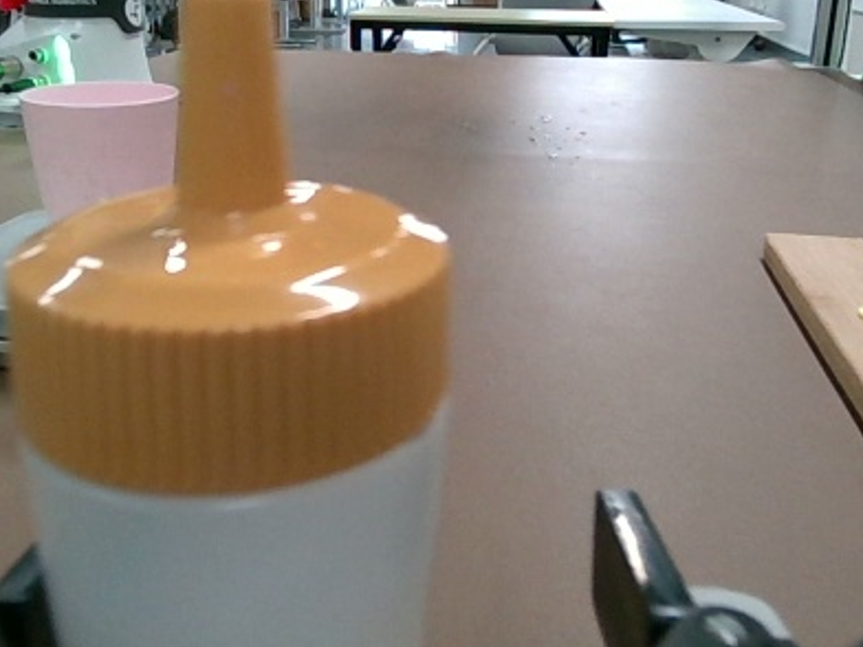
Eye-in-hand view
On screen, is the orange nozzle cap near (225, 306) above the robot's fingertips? Yes.
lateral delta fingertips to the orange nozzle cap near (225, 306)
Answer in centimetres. 0.9 cm to the left.
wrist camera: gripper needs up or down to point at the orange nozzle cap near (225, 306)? Up in the wrist-cam view.
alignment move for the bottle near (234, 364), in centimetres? That's 0.8 cm to the left and 5.4 cm up.
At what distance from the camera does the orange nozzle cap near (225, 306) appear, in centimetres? Roughly 8.2 cm from the viewpoint.
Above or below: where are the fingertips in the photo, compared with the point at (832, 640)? In the photo, the fingertips are above the point at (832, 640).
